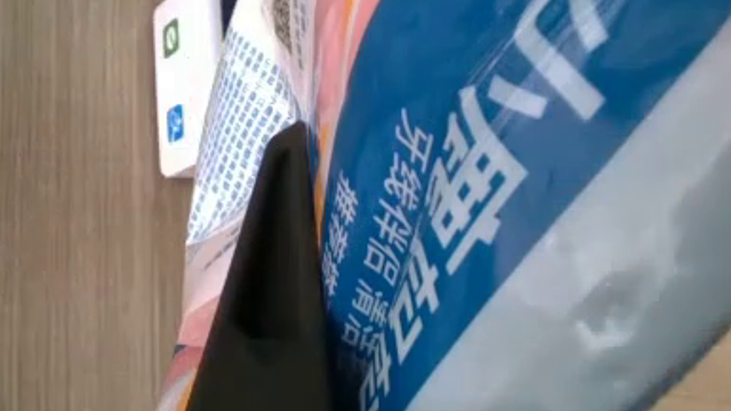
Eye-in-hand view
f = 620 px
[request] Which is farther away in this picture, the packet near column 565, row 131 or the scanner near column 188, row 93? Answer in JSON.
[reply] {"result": "scanner"}
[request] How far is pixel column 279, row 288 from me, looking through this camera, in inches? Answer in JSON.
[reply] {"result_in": 3.5}
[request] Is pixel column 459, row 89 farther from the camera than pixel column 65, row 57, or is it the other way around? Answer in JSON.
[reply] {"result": "pixel column 65, row 57"}
